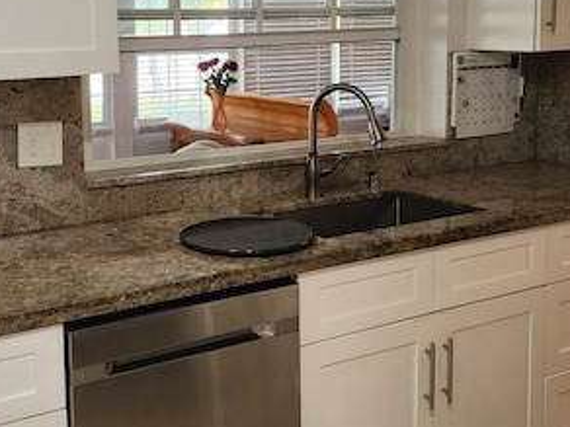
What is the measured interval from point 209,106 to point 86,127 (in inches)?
26.8

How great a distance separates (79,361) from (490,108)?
2.01 meters

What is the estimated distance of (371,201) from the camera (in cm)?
272

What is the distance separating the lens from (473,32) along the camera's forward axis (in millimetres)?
2937

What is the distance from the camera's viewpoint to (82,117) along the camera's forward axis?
7.37 ft

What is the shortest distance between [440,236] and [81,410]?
3.47 ft

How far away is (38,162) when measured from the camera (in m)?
2.12

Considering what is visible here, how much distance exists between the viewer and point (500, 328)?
2432 millimetres

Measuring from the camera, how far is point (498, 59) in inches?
120

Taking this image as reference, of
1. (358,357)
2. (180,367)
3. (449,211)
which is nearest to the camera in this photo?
(180,367)

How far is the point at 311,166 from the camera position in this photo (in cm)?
253

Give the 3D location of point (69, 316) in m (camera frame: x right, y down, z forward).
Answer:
(-0.45, 0.21, 1.62)

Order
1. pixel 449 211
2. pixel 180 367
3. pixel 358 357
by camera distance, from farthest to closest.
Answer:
pixel 449 211, pixel 358 357, pixel 180 367

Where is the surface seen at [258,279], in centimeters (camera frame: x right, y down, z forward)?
(-7, 15, 189)

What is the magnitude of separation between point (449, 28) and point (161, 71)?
1.07 meters

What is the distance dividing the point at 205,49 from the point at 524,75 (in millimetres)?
1371

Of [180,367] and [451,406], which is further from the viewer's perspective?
[451,406]

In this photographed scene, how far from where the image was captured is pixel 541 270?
8.16 ft

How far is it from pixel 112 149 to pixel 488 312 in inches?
48.2

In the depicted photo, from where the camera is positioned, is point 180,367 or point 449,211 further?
point 449,211

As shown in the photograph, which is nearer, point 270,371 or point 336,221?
point 270,371

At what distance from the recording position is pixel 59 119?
2.13 metres

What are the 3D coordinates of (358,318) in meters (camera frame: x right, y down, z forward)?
(0.18, 0.27, 2.11)
